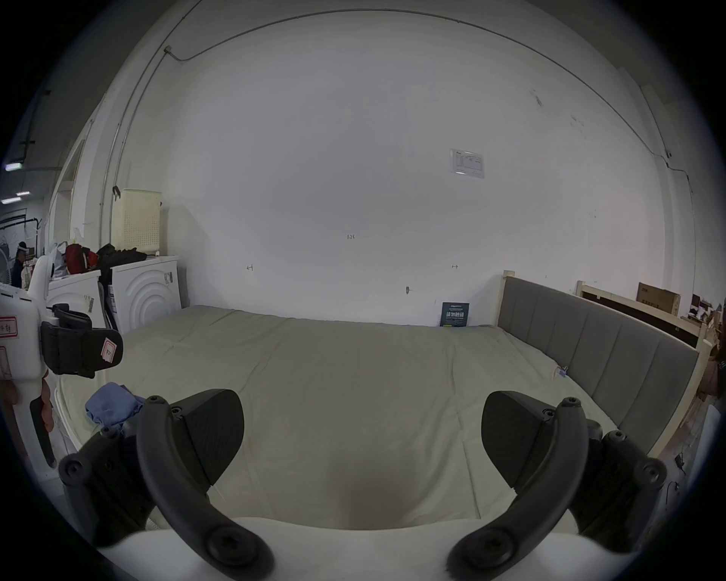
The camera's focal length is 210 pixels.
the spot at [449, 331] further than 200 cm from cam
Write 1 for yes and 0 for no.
0
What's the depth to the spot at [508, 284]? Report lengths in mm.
1057
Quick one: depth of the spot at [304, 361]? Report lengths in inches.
28.5
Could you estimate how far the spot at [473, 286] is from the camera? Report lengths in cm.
119.9
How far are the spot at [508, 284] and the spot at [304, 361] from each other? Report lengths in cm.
113.6
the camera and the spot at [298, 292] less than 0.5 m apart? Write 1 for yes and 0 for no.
0
